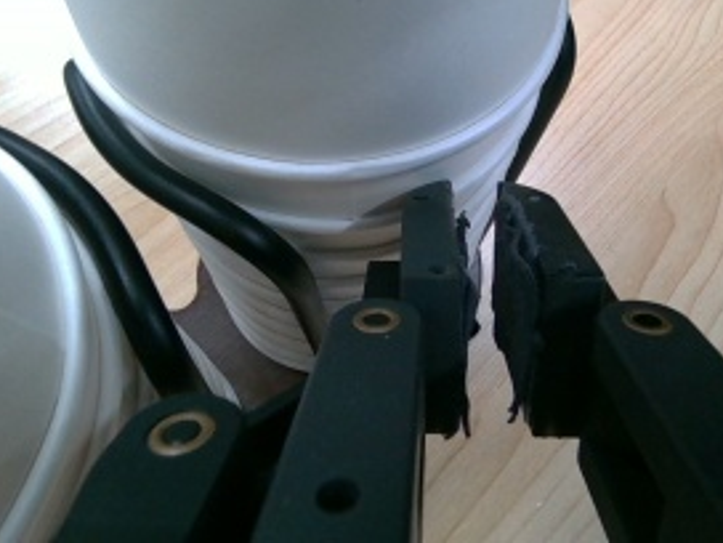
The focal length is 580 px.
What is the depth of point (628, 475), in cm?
6.9
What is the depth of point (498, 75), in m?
0.094
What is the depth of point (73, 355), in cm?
7.7
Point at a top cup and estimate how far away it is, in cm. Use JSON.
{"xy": [325, 30], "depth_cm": 7.3}
